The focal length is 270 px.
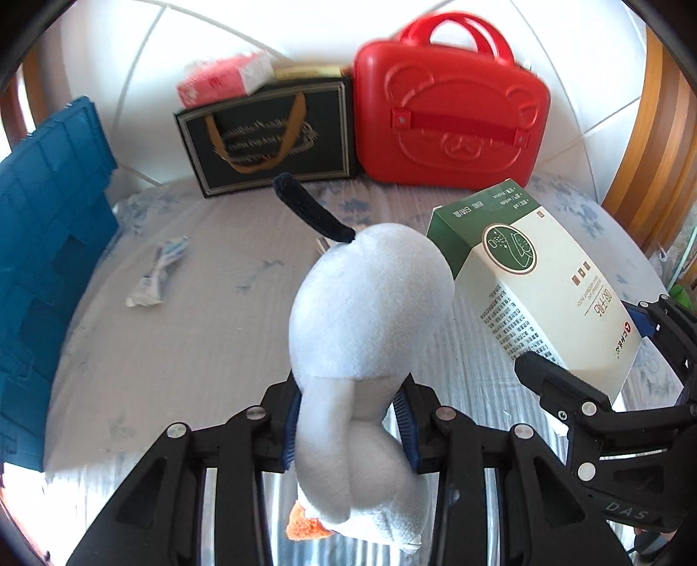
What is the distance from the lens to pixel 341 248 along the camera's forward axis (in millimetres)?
95

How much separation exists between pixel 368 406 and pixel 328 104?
38.7 centimetres

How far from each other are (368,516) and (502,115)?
436 millimetres

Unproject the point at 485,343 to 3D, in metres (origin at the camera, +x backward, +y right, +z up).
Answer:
(-0.244, 0.140, -0.049)

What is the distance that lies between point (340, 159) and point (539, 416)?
439 mm

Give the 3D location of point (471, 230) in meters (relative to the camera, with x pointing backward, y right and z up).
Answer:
(-0.126, 0.065, 0.034)

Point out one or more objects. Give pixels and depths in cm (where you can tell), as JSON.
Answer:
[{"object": "white plush toy", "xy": [370, 313], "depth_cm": 8.5}, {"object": "pink packet", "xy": [222, 79]}, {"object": "red bear case", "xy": [449, 117], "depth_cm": 28.4}, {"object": "patterned bedsheet", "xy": [195, 348], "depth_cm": 25.6}, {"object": "crumpled wrapper", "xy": [159, 269], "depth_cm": 28.8}, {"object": "blue crate", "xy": [43, 244]}]

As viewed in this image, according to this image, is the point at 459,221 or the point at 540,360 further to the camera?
the point at 459,221

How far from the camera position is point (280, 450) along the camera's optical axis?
0.220 feet

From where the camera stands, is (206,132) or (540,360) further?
(206,132)

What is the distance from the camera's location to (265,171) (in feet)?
1.298

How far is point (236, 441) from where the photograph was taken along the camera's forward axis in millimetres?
63

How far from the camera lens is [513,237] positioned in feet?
0.401

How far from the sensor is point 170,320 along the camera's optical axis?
0.911ft

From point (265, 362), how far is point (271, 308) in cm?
6.2

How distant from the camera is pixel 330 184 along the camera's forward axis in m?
0.422

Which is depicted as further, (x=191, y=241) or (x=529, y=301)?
(x=191, y=241)

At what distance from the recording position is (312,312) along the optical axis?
89mm
